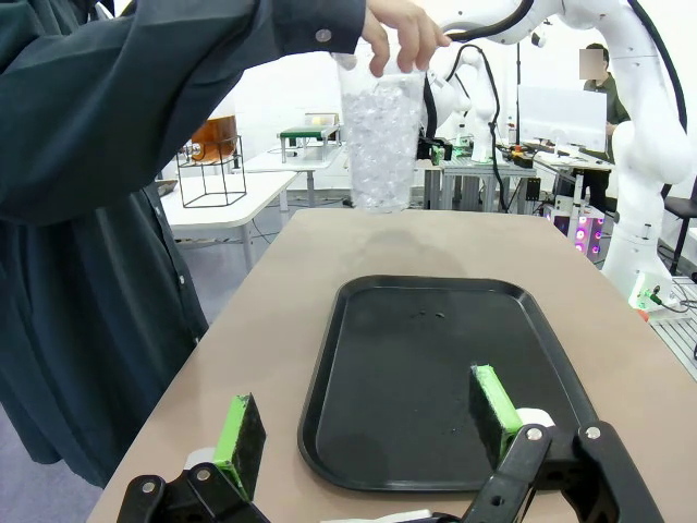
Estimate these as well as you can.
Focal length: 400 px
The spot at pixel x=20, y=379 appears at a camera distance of two hundred ninety millimetres.
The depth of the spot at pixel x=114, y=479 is two hundred fifty-six millimetres.
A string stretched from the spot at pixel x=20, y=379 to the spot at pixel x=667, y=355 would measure seven hundred thirty-nine millimetres.
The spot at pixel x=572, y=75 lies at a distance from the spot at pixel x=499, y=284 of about three thousand six hundred thirty-six millimetres.
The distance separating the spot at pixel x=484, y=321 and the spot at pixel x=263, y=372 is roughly two hundred seventy millimetres.
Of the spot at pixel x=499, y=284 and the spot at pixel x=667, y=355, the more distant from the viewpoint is the spot at pixel x=499, y=284.
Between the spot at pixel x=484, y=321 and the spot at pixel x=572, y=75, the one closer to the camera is the spot at pixel x=484, y=321.
